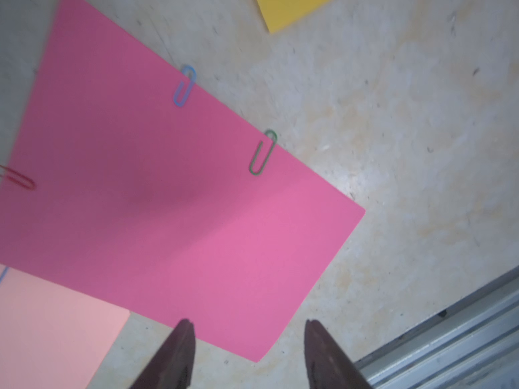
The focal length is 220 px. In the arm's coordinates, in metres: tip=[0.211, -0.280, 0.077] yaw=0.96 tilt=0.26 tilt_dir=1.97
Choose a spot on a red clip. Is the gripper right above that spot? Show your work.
Red clip: pixel (14, 177)
Where the gripper would land: (230, 254)
Offset right in the image ≈ -0.122 m
Offset up in the image ≈ 0.054 m
Image right, in the arm's axes = (cos(yaw), sin(yaw)) = (cos(0.96), sin(0.96)) = (0.574, 0.819)
Image up, in the arm's axes = (-sin(yaw), cos(yaw)) = (-0.819, 0.574)
Move = offset right × image right + offset up × image up = -0.122 × (0.574, 0.819) + 0.054 × (-0.819, 0.574) = (-0.114, -0.069) m
Target = tip + move = (0.211, -0.280) + (-0.114, -0.069) = (0.097, -0.349) m
Distance to move = √((-0.114)² + (-0.069)²) = 0.133 m
Lined up (within 0.02 m)? 0.133 ≥ 0.02, so no
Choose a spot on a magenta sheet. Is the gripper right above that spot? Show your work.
Magenta sheet: pixel (156, 213)
Where the gripper would land: (230, 254)
Offset right in the image ≈ -0.046 m
Offset up in the image ≈ 0.030 m
Image right, in the arm's axes = (cos(yaw), sin(yaw)) = (cos(0.96), sin(0.96)) = (0.574, 0.819)
Image up, in the arm's axes = (-sin(yaw), cos(yaw)) = (-0.819, 0.574)
Move = offset right × image right + offset up × image up = -0.046 × (0.574, 0.819) + 0.030 × (-0.819, 0.574) = (-0.051, -0.020) m
Target = tip + move = (0.211, -0.280) + (-0.051, -0.020) = (0.160, -0.300) m
Distance to move = √((-0.051)² + (-0.020)²) = 0.055 m
Lined up (within 0.02 m)? 0.055 ≥ 0.02, so no
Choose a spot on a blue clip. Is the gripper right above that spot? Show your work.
Blue clip: pixel (184, 86)
Where the gripper would land: (230, 254)
Offset right in the image ≈ -0.024 m
Offset up in the image ≈ 0.099 m
Image right, in the arm's axes = (cos(yaw), sin(yaw)) = (cos(0.96), sin(0.96)) = (0.574, 0.819)
Image up, in the arm's axes = (-sin(yaw), cos(yaw)) = (-0.819, 0.574)
Move = offset right × image right + offset up × image up = -0.024 × (0.574, 0.819) + 0.099 × (-0.819, 0.574) = (-0.095, 0.037) m
Target = tip + move = (0.211, -0.280) + (-0.095, 0.037) = (0.116, -0.243) m
Distance to move = √((-0.095)² + 0.037²) = 0.102 m
Lined up (within 0.02 m)? 0.102 ≥ 0.02, so no
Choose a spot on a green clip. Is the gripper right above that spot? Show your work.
Green clip: pixel (263, 153)
Where the gripper would land: (230, 254)
Offset right in the image ≈ 0.022 m
Offset up in the image ≈ 0.065 m
Image right, in the arm's axes = (cos(yaw), sin(yaw)) = (cos(0.96), sin(0.96)) = (0.574, 0.819)
Image up, in the arm's axes = (-sin(yaw), cos(yaw)) = (-0.819, 0.574)
Move = offset right × image right + offset up × image up = 0.022 × (0.574, 0.819) + 0.065 × (-0.819, 0.574) = (-0.041, 0.055) m
Target = tip + move = (0.211, -0.280) + (-0.041, 0.055) = (0.170, -0.225) m
Distance to move = √((-0.041)² + 0.055²) = 0.069 m
Lined up (within 0.02 m)? 0.069 ≥ 0.02, so no
